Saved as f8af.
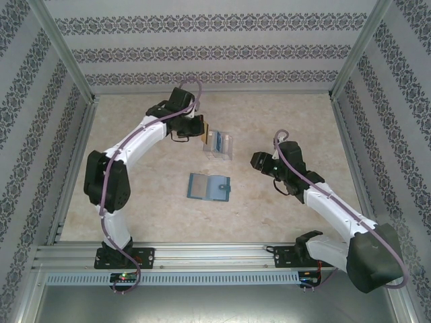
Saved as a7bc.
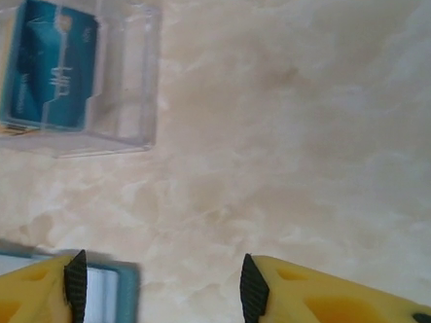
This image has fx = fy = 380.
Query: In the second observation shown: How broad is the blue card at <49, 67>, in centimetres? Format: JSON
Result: {"result_cm": 6}
